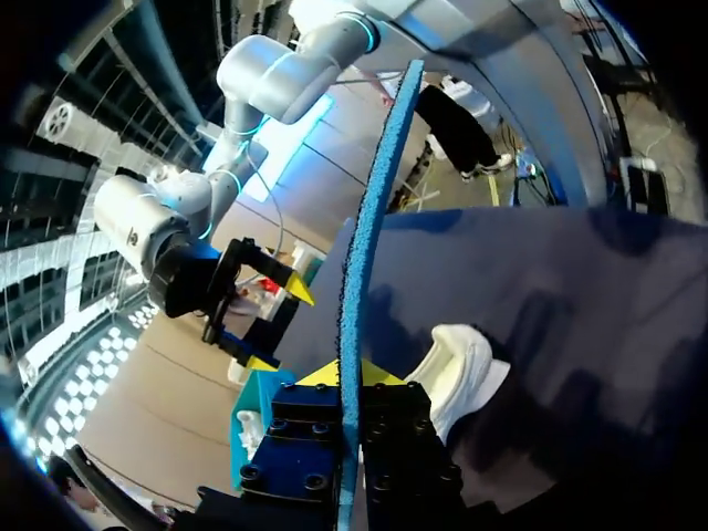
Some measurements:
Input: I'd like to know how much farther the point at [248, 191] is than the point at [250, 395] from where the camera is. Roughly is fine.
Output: 40 in
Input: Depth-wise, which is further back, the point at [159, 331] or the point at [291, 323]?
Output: the point at [159, 331]
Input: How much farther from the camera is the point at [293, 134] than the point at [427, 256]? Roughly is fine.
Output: 43 in
